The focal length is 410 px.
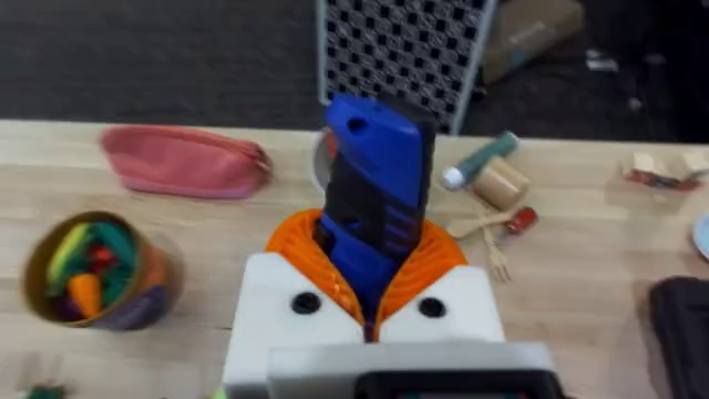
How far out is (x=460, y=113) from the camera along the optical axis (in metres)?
1.493

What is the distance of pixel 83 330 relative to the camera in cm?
53.1

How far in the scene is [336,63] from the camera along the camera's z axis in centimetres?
158.5

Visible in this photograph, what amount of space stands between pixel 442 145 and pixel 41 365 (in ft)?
2.058

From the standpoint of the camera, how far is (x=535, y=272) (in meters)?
0.553

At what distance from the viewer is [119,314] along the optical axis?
1.535 ft

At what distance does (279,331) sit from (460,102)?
143.0 cm

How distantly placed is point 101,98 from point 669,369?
2259 millimetres

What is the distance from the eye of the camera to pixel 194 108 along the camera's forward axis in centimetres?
189.5

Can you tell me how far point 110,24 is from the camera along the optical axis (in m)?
2.143

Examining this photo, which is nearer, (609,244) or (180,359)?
(180,359)

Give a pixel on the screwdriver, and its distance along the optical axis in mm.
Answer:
(376,188), 164 mm

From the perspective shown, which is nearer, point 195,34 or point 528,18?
point 528,18

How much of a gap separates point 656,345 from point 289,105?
1.654m

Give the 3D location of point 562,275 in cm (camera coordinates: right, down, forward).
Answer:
(27.6, 11.1, 55.1)

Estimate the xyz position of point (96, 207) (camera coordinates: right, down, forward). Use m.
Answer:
(-0.397, 0.021, 0.613)

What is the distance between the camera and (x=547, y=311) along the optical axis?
52.8 cm
